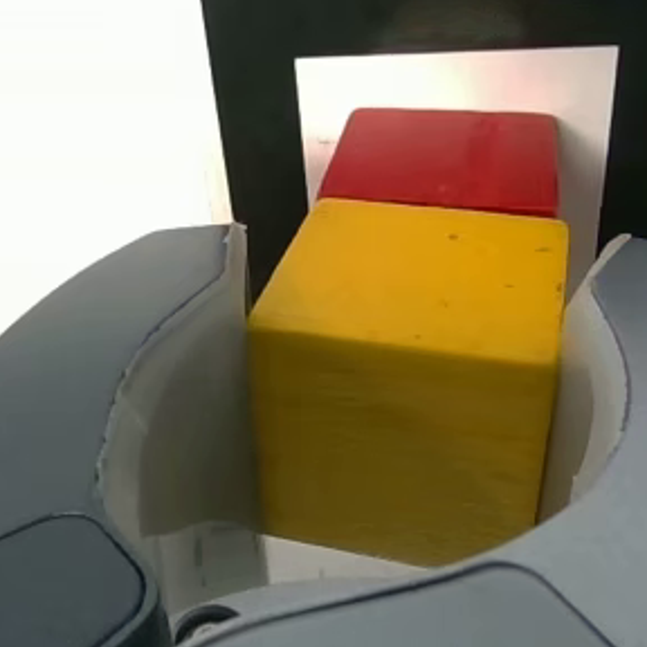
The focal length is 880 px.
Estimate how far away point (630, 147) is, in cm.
17.0
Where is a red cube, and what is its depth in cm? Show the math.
Location: (445, 160)
Edges: (335, 148), (559, 166)
Span in pixels = √((559 - 335)² + (166 - 148)²) = 225 px
Physical span ≈ 3.9 cm
Depth = focal length × physical span / span in pixels = 880 × 3.9 / 225 = 15.3 cm
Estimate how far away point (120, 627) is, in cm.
6.6
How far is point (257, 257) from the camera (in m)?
0.208
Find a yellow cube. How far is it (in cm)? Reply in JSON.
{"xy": [407, 378], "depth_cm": 10.5}
